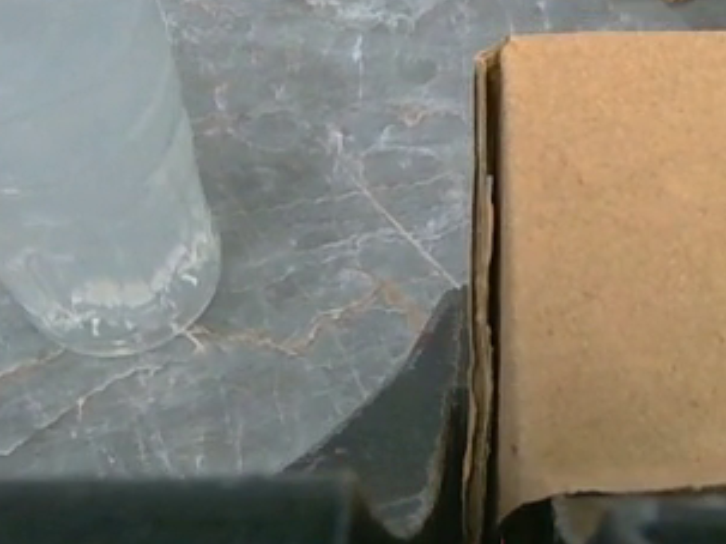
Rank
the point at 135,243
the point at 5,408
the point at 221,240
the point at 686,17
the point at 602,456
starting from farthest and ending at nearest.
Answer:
1. the point at 686,17
2. the point at 221,240
3. the point at 5,408
4. the point at 135,243
5. the point at 602,456

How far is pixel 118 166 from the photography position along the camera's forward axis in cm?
22.7

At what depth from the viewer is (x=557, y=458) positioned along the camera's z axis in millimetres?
74

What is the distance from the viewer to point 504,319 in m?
0.080

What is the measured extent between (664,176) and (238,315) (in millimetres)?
251

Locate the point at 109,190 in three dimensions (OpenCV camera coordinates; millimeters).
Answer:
(-59, -20, 232)

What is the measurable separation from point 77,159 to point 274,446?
12.6 cm

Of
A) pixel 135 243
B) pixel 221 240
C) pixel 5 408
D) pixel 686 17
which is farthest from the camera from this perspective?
pixel 686 17

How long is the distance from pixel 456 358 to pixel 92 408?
0.221 m

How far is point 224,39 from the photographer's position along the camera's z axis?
36.9 centimetres

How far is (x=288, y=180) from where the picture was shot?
0.344m

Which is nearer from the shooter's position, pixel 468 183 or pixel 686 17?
pixel 468 183

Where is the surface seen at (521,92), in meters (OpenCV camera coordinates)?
(0.015, -0.018, 0.090)

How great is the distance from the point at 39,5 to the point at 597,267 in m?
0.137

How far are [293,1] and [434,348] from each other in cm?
28.4

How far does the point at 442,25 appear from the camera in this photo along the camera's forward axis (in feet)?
1.216

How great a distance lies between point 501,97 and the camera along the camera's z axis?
0.299 feet

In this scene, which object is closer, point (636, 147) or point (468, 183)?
point (636, 147)

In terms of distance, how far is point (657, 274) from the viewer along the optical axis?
0.260 feet

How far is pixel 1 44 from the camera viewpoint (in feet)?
0.591

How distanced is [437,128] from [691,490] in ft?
0.945

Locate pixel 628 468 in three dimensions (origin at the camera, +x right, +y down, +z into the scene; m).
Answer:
(0.021, 0.015, 0.072)

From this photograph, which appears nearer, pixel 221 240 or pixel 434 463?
pixel 434 463
